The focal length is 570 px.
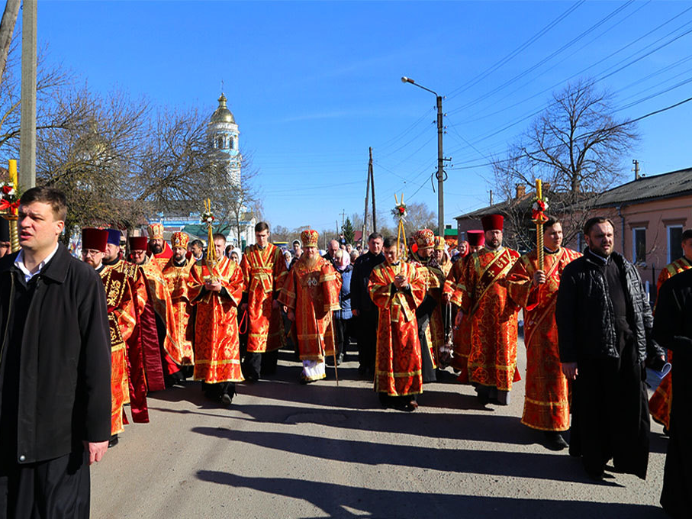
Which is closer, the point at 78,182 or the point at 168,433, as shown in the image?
the point at 168,433

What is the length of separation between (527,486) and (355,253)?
12.4m

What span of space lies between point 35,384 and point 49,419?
170 millimetres

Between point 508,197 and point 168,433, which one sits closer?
point 168,433

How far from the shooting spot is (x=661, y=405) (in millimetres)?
5447

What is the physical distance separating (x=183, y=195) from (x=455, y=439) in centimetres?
2030

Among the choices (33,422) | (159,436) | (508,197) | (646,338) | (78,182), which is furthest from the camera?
(508,197)

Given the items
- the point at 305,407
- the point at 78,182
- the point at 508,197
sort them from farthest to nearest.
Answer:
the point at 508,197, the point at 78,182, the point at 305,407

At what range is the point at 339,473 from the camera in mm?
4676

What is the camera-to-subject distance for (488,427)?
592 cm

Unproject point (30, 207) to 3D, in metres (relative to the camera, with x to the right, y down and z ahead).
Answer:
(-1.45, -0.24, 2.57)

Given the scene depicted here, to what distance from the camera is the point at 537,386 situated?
17.7 feet

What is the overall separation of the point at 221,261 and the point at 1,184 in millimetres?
3624

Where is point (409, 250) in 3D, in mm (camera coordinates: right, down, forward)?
(1182, -163, 10640)

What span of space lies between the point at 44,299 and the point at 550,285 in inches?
175

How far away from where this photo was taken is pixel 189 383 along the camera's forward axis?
830 centimetres

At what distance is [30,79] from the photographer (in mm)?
6729

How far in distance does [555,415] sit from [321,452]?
7.17 feet

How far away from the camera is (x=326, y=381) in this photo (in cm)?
835

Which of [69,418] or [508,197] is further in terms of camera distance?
[508,197]

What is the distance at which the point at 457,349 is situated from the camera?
26.3ft

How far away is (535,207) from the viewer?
5.50 metres

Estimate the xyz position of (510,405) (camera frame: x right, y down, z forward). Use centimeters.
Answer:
(194, 173, 675)
